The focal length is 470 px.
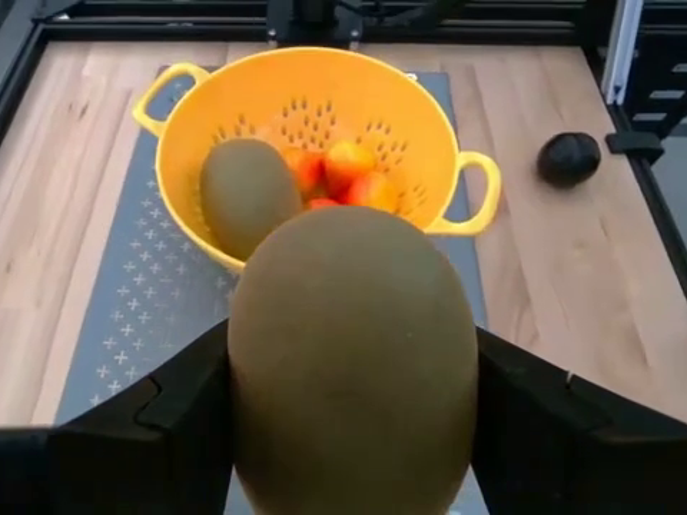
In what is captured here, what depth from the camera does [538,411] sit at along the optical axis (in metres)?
0.070

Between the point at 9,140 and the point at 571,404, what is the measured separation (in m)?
0.626

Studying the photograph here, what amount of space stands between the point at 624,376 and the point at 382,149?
307mm

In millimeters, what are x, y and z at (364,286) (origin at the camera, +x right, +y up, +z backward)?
(3, -5, -76)

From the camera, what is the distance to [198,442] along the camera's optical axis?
0.069 meters

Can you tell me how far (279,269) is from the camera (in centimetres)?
7.8

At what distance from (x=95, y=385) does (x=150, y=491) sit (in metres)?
0.211

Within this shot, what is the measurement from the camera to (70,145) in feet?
1.666

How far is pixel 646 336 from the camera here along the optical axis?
44.0 cm

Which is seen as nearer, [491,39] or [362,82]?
[362,82]

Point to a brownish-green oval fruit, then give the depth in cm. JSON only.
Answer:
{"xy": [352, 356], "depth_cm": 7.4}

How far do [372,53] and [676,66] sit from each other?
41.7cm

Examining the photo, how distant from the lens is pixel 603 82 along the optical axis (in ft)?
1.983

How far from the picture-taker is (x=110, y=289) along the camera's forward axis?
261mm

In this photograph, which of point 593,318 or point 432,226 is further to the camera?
point 593,318

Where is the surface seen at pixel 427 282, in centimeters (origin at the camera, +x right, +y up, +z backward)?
(1.4, -0.4, -7.9)

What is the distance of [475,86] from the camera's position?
0.594m

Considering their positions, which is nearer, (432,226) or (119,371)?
(432,226)
